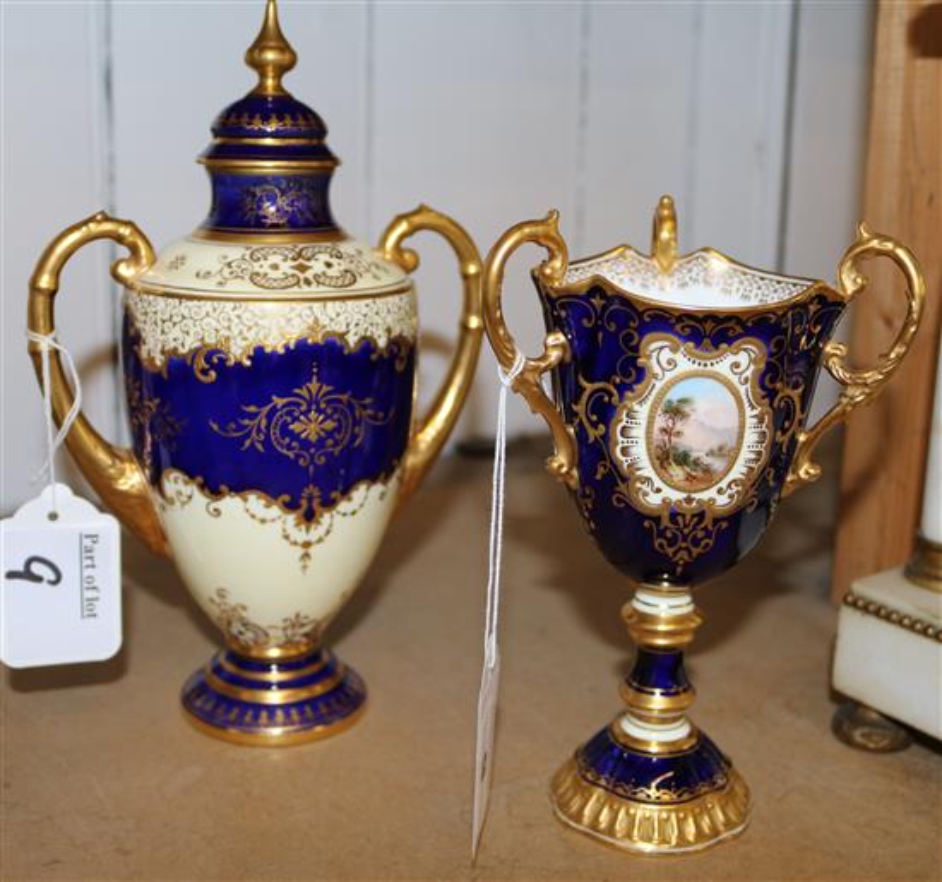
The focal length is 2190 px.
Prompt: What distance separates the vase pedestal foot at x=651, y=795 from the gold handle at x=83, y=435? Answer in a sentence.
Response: It's about 6.8 in.

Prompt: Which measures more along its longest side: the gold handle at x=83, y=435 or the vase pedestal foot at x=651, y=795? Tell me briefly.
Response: The gold handle, I'd say.

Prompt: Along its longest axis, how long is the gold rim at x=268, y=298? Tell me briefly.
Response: around 2.8 in

